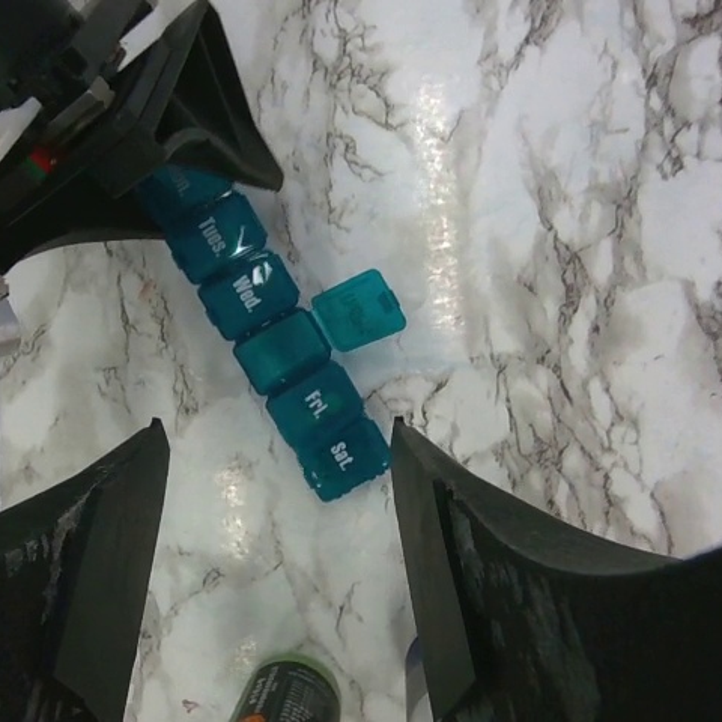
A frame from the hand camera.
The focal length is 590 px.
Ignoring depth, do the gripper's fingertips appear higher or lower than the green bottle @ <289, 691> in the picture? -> Higher.
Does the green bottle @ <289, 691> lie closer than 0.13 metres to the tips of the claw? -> No.
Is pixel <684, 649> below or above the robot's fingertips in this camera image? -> Below.
